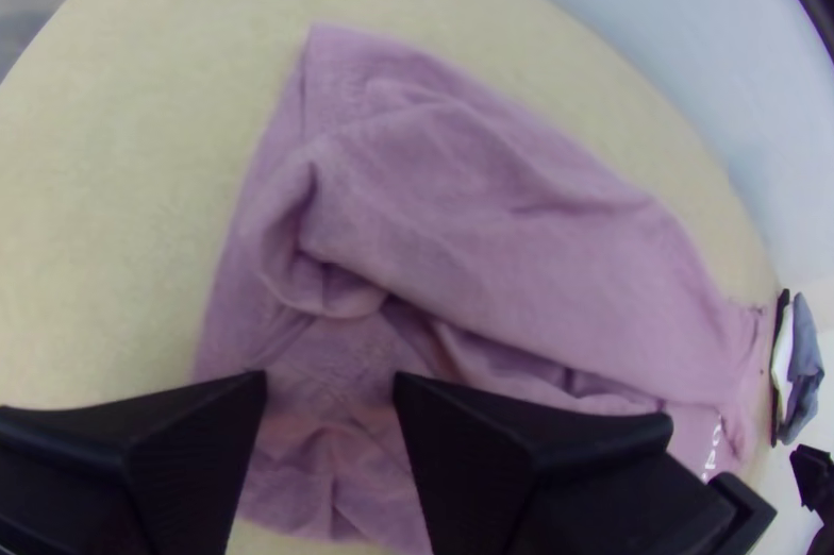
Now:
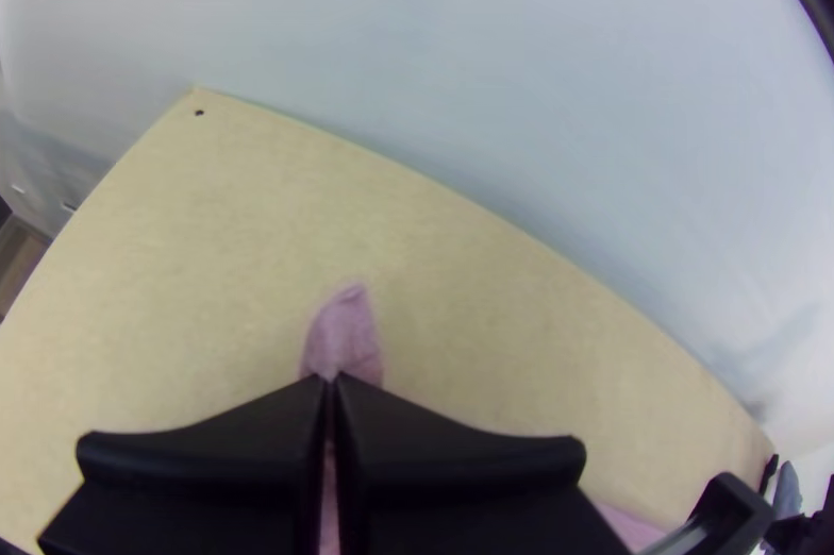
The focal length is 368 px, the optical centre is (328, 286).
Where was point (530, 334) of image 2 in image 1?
[527, 32]
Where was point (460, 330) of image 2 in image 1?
[462, 12]
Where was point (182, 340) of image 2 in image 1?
[204, 14]
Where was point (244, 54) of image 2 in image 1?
out of view
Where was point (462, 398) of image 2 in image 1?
[480, 54]
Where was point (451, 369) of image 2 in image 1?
[463, 33]
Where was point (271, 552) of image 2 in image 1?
on the gripper
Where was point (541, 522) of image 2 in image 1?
on the gripper
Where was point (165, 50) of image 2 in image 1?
out of view
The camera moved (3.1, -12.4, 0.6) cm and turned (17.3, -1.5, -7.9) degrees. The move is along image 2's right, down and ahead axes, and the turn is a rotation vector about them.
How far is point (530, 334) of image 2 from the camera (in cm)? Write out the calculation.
In image 1: (527, 32)
Lens distortion: too large to triangulate
Depth ~ 20.8 cm
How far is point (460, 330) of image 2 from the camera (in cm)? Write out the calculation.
In image 1: (462, 12)
Lens distortion: too large to triangulate
Depth ~ 20.0 cm
